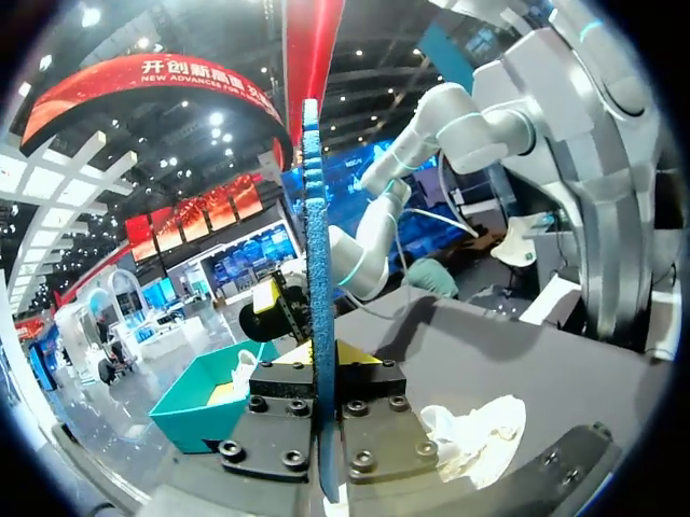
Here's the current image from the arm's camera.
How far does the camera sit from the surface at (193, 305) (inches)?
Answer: around 224.5 inches
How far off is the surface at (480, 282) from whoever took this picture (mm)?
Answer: around 2149 millimeters
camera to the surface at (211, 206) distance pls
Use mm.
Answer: around 5988 millimeters
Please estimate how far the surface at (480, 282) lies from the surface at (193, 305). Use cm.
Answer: around 693.6 centimeters
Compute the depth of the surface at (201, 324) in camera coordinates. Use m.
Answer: around 4.743 meters
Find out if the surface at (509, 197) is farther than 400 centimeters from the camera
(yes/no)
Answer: no
